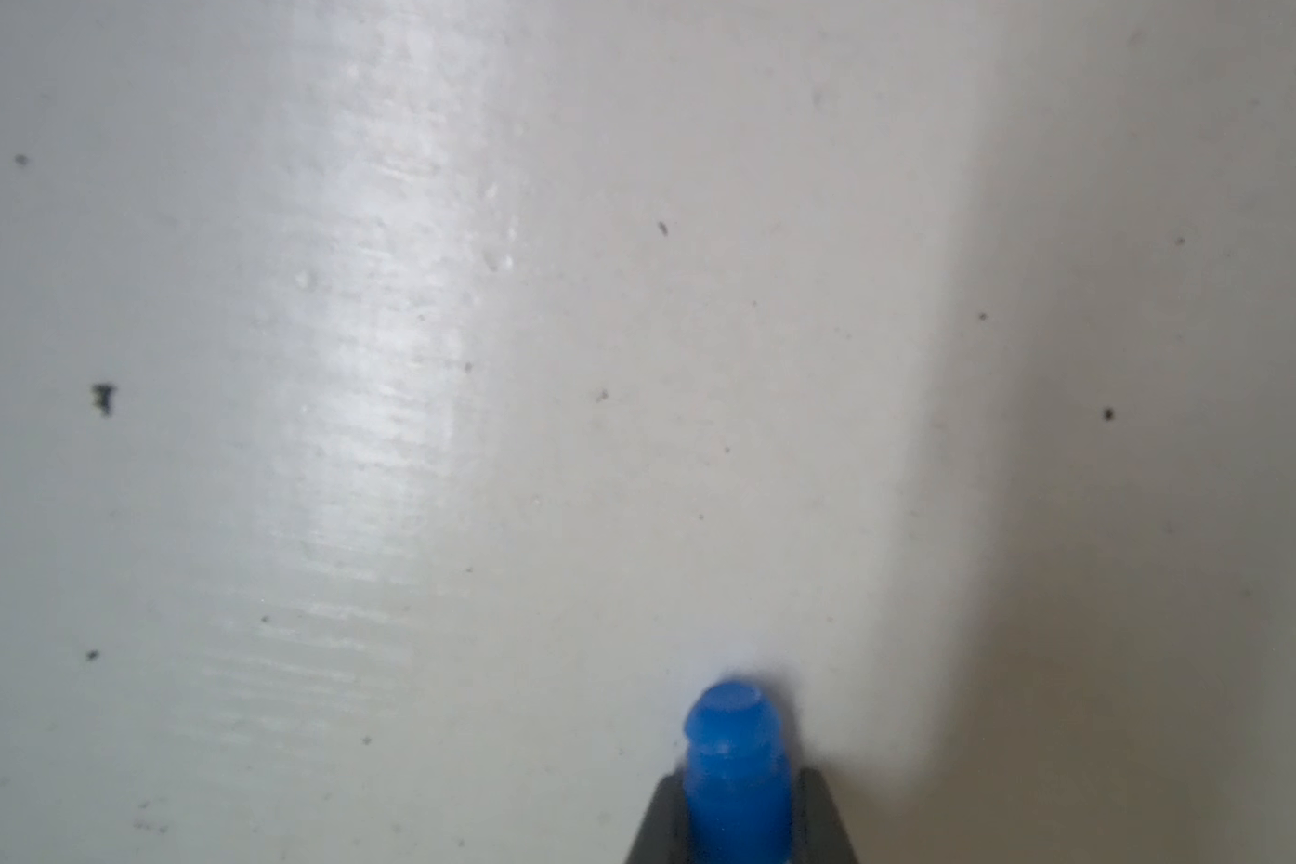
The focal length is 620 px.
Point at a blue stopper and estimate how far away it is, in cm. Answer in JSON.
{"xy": [739, 766], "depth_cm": 8.5}
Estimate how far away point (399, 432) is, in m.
0.088
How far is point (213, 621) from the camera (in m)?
0.092
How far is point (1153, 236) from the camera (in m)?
0.088
